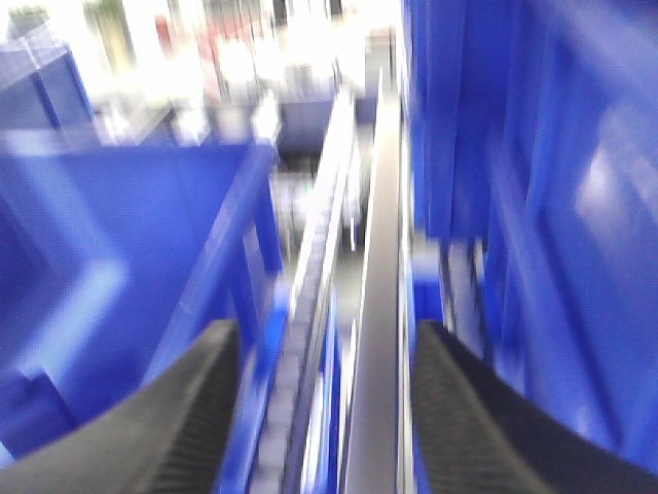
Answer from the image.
- please estimate depth for the steel rail at (378, 310)
Measure in centimeters. Return JSON.
- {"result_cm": 50.5}
- How far off is the point at (320, 272) from whoever took this picture? Measure in centimeters. Return JSON.
- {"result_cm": 56.4}
- Which lies at the greater depth: the point at (68, 209) or the point at (263, 446)? Return JSON.
- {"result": "point at (68, 209)"}
- How far does the camera sit from the point at (580, 387)? Measure in centimeters. Return JSON.
- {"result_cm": 25.2}
- From where this photo was taken, how far away is the point at (248, 285)? Measure in centimeters. Return JSON.
- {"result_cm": 43.6}
- What's the z-distance of the point at (487, 274) from the camera? Measure in centimeters. Return JSON.
- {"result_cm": 53.7}
